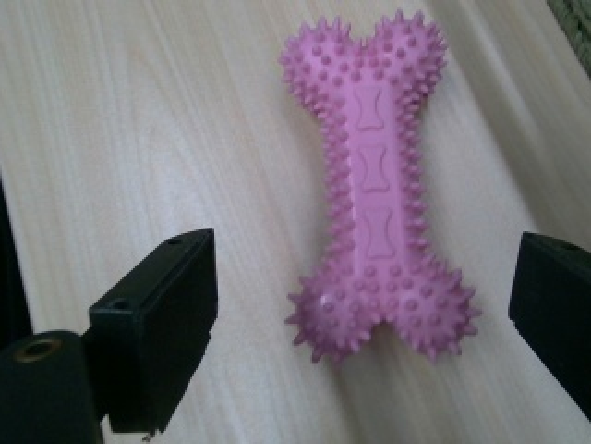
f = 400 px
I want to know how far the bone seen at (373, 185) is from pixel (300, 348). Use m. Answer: 0.065
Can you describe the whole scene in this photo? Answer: A pink, bone-shaped toy covered in spikes and bumps lies on a pale wood-grain surface. Black gripper fingers reach in from the left and right edges. A bit of something green and textured shows in the top right corner.
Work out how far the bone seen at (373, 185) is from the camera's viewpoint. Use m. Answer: 0.124
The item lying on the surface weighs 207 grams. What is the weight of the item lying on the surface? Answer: It weighs 207 grams.
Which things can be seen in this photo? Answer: A pink spiky bone-shaped toy, black gripper fingers, a pale wood-grain surface and a bit of something green and textured are in view.
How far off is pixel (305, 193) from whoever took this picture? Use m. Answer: 0.157
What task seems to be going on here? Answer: A gripper seems to be positioned to pick up a pink bone-shaped toy.
